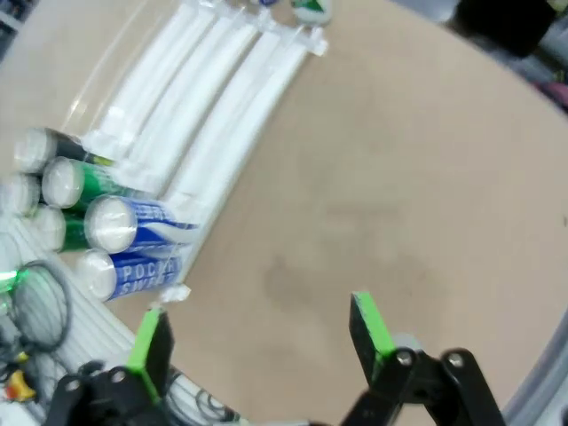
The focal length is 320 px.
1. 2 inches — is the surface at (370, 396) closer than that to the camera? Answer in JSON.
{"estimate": false}
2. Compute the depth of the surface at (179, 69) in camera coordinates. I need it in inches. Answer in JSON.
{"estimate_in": 16.0}
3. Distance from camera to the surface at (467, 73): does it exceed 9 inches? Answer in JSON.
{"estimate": true}
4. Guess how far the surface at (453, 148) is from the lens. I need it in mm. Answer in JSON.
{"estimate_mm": 353}
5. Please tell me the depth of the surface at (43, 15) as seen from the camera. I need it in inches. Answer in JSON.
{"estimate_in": 19.3}
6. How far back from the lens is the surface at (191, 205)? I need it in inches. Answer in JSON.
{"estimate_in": 15.5}
